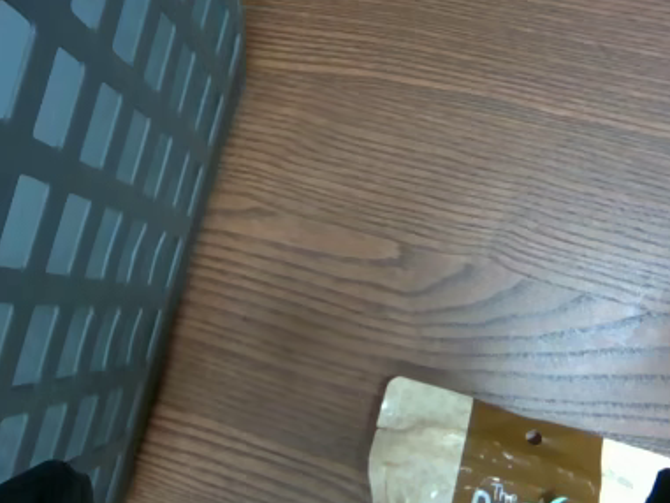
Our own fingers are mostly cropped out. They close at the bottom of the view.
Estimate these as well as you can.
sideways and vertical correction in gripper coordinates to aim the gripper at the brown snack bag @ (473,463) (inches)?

2.1 to the right and 4.7 down

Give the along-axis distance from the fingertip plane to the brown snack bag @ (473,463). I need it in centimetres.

13.7

